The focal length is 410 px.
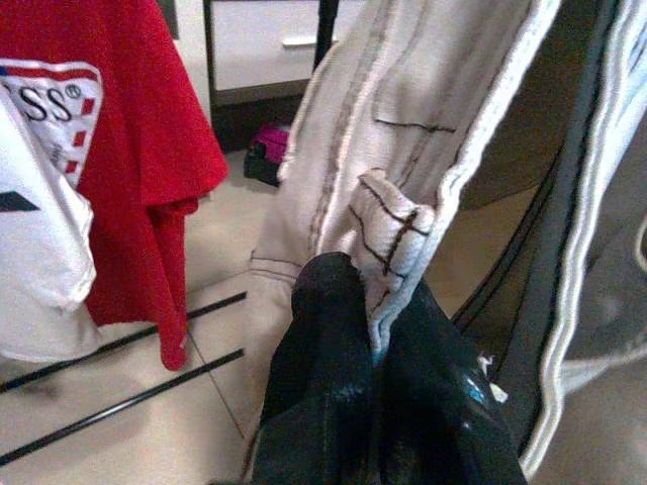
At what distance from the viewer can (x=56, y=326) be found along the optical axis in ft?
1.537

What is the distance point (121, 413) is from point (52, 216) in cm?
54.2

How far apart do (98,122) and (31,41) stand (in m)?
0.082

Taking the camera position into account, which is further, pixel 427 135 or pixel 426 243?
pixel 427 135

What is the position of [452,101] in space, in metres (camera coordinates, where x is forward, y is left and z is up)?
(0.087, -0.027, 0.031)

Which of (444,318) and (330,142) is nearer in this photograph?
(444,318)

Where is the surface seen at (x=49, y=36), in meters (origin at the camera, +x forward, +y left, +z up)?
(0.352, 0.239, 0.182)

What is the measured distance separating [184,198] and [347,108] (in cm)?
38.9

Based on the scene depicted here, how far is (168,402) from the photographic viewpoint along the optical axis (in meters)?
0.782

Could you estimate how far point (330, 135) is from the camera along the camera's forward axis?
117 millimetres

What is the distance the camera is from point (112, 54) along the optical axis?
1.188 ft

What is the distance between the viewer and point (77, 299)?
42.6cm

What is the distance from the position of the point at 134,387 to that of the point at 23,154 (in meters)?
0.601

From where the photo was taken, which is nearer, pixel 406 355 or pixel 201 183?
pixel 406 355

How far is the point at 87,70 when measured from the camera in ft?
1.222

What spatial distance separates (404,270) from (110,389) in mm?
889

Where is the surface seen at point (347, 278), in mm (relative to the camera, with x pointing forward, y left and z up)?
(75, -4, -6)

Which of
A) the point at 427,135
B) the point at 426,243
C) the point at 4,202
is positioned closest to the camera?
the point at 426,243

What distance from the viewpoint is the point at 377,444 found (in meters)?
0.066

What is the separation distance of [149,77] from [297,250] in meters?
0.328

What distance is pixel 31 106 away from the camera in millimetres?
387

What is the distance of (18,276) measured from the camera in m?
0.404

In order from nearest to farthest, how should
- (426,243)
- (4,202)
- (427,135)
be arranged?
(426,243), (427,135), (4,202)
